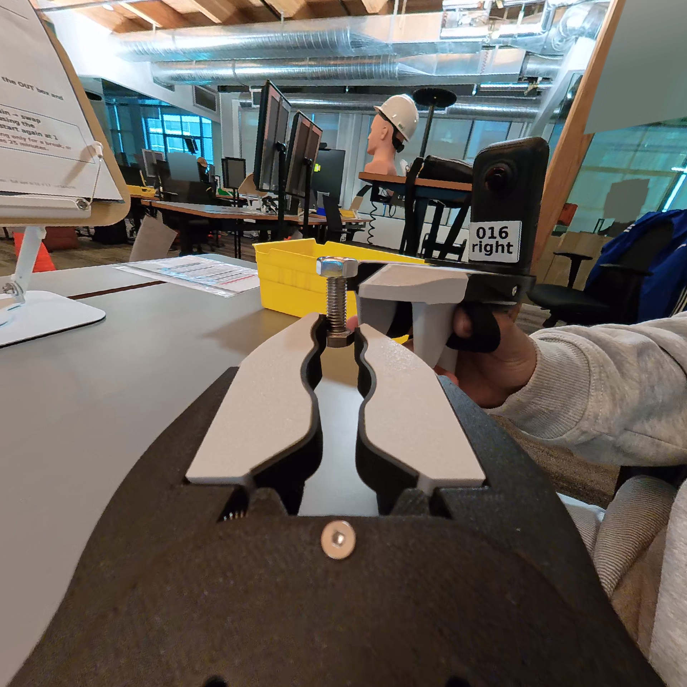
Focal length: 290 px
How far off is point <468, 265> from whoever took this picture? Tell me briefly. From the lens, point <468, 265> is about 19.6 cm away.
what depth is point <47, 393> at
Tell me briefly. The camera is separated from point <47, 393> by 24.7 cm.
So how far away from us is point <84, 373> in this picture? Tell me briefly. The z-distance from the camera to point <84, 373> is 27.7 cm.
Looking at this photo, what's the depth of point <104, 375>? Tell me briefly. The camera sees point <104, 375> at a depth of 28.0 cm.
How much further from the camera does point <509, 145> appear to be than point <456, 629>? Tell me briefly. Seen from the camera, point <509, 145> lies further off than point <456, 629> by about 14.7 cm.
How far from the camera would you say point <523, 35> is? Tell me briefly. Point <523, 35> lies at roughly 320.5 cm from the camera.
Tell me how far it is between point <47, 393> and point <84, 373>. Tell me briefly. distance from point <47, 393> to point <84, 373> is roughly 3.4 cm
